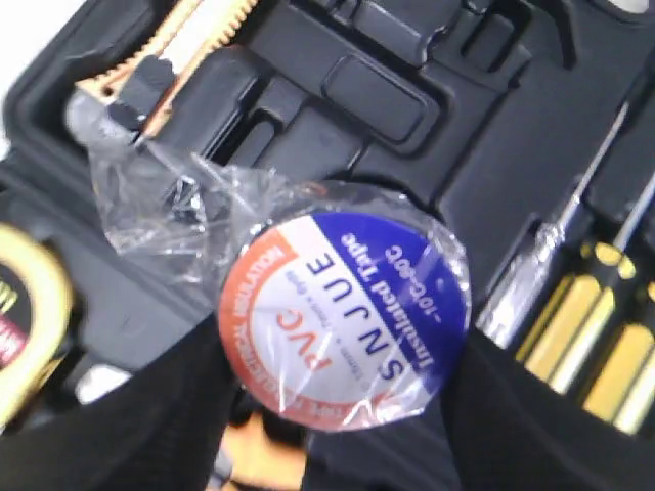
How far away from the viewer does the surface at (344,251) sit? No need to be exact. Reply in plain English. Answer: Roughly 10 cm from the viewpoint.
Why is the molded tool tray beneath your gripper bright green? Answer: The molded tray isn't green; it is black.
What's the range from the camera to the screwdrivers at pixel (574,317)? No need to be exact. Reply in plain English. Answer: 19 cm, roughly.
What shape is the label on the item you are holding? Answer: The label is round.
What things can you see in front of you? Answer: I can see a wrapped roll of insulating tape between dark gripper fingers, a black molded tool case, tools with yellow and black handles, and part of a yellow tape measure-like round object at the left.
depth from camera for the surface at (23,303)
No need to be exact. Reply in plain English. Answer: Around 18 cm.
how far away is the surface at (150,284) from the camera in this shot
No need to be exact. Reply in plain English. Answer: It's 18 cm away.
